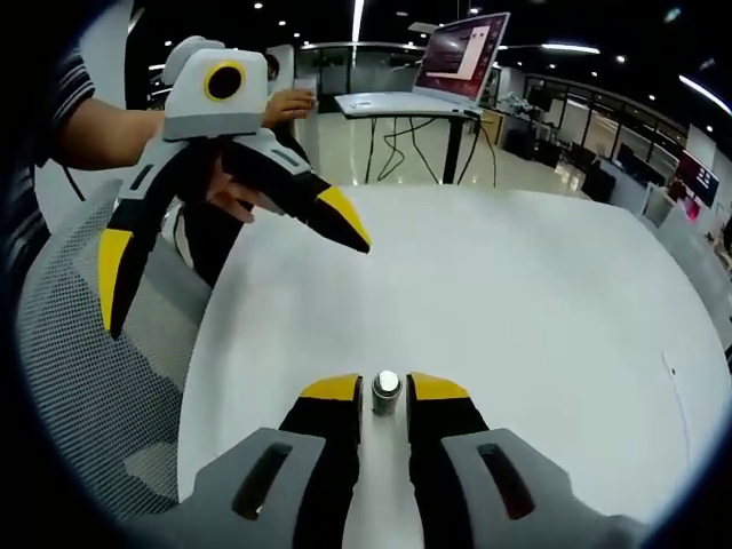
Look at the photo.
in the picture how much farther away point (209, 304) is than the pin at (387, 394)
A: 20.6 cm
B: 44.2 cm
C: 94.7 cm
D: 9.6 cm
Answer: D
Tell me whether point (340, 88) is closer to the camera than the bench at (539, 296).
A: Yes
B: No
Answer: B
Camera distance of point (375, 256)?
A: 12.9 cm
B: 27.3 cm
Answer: B
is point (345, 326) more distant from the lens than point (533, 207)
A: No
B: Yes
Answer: A
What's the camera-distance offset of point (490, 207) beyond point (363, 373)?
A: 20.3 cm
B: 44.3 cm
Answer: A
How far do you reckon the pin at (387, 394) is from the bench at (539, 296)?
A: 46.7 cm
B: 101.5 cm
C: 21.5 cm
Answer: C
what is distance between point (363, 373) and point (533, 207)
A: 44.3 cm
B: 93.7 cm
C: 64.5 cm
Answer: A
